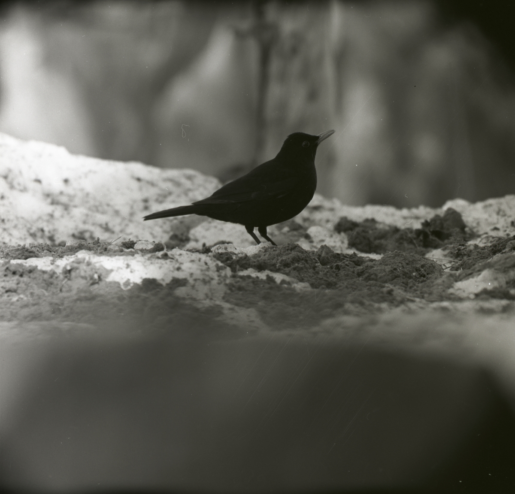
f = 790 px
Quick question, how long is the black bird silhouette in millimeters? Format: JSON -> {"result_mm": 250}
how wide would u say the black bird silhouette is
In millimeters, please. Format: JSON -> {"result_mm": 93}
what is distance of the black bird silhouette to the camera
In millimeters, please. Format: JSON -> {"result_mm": 941}
